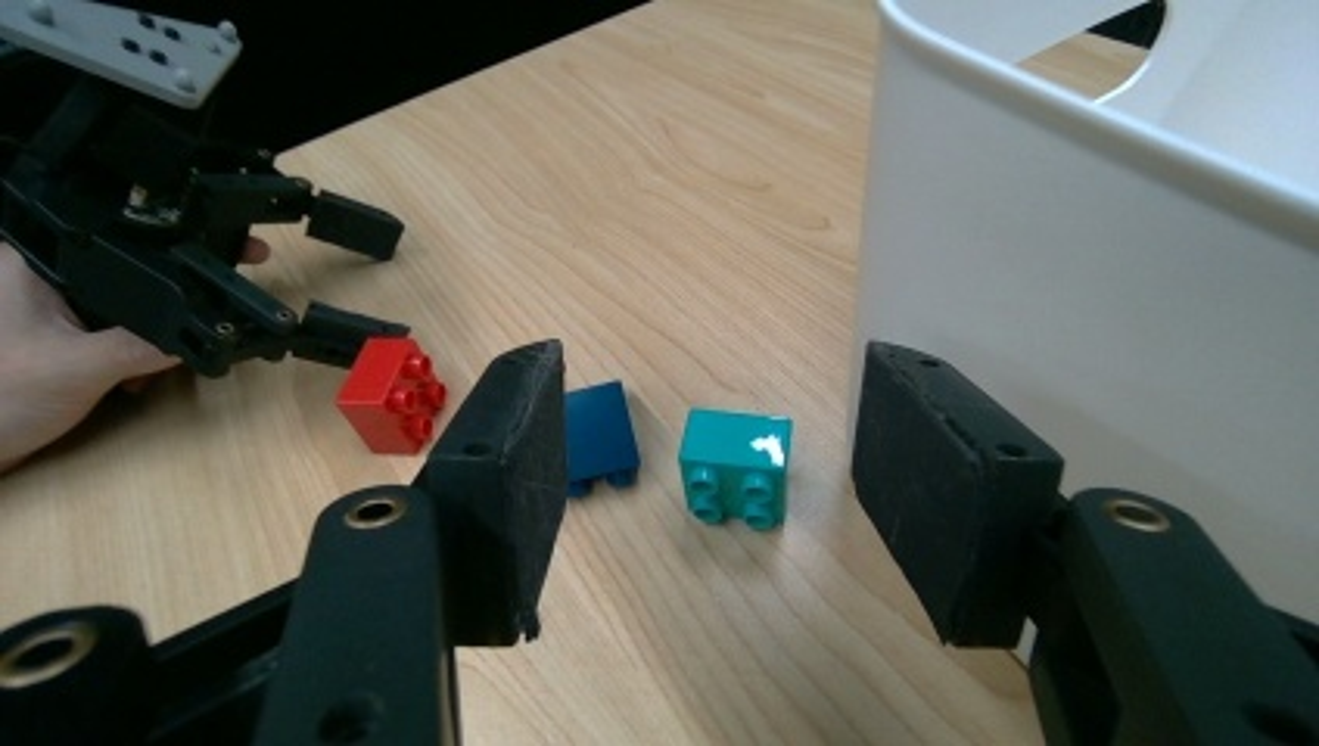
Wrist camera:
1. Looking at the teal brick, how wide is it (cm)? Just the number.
3.0
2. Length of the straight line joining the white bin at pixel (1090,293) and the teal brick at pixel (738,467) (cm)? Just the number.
11.3
